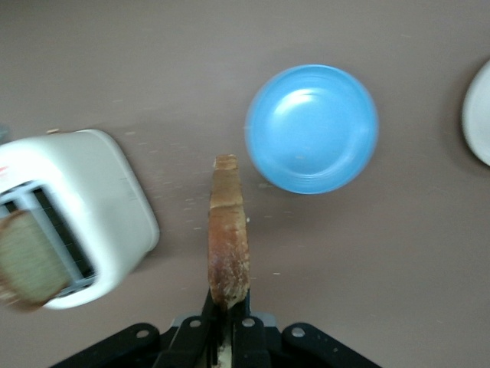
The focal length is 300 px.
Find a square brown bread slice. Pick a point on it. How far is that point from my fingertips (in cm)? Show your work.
Where the fingertips would meet: pixel (228, 299), depth ≈ 16.4 cm
Square brown bread slice: pixel (227, 234), depth ≈ 13.3 cm
Ahead = object depth - fingertip depth = 13.3 - 16.4 = -3.1 cm
Right of the fingertips ≈ 0.2 cm
Down from the fingertips ≈ -4.1 cm
Distance = sqrt(ahead^2 + right^2 + down^2) = sqrt((-3.1)^2 + 0.2^2 + (-4.1)^2) = 5.1 cm
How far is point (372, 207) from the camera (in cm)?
50.9
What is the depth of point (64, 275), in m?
0.38
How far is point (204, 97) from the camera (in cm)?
47.4
